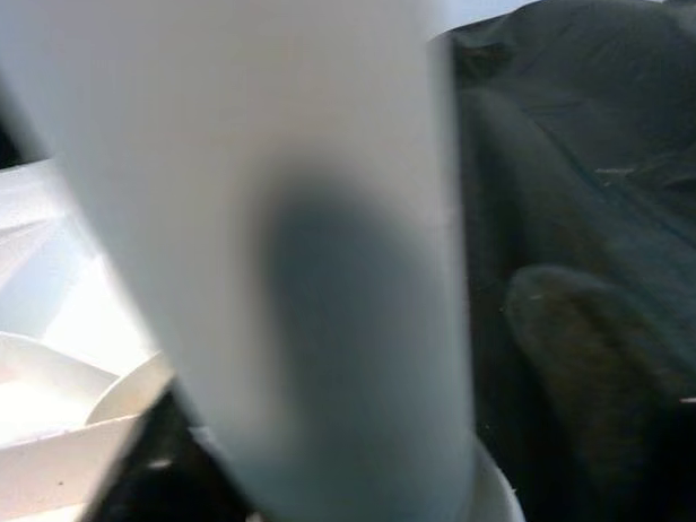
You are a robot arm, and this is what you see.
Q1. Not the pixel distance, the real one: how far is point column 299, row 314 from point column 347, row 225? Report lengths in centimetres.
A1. 2.7 centimetres

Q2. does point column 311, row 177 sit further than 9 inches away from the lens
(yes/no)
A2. No

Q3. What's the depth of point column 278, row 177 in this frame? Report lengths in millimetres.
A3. 113 millimetres

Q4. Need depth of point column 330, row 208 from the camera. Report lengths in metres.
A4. 0.104 metres

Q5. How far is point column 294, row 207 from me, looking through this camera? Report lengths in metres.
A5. 0.108 metres

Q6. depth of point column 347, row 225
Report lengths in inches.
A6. 4.0 inches

